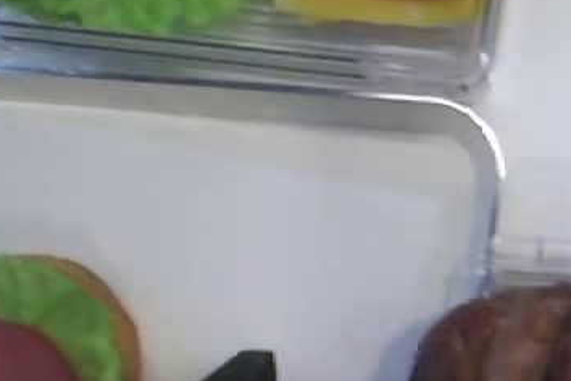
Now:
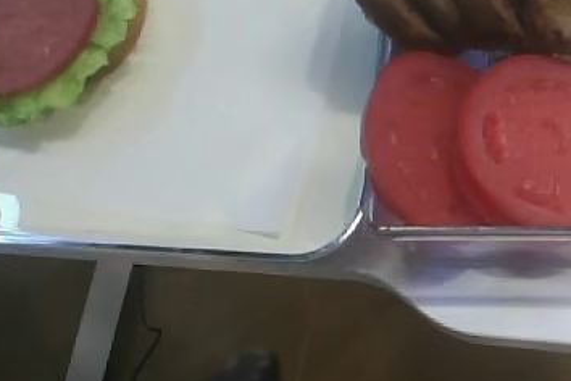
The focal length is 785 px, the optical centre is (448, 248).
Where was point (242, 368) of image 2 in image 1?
on the gripper
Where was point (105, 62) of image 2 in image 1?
out of view
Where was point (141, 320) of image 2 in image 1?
hidden
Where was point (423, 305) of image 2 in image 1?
out of view
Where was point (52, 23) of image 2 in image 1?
out of view
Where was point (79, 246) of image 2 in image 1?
out of view
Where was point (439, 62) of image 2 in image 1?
out of view
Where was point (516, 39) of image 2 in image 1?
out of view
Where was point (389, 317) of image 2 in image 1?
hidden
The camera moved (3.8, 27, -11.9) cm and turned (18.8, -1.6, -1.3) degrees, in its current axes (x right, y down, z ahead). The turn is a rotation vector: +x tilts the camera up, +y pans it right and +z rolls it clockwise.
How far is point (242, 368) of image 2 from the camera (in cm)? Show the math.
Same point in image 1: it moves with the camera, so can't triangulate
Depth: about 10.9 cm
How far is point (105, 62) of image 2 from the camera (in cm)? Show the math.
Same point in image 1: out of view, so can't triangulate
Depth: about 38.5 cm
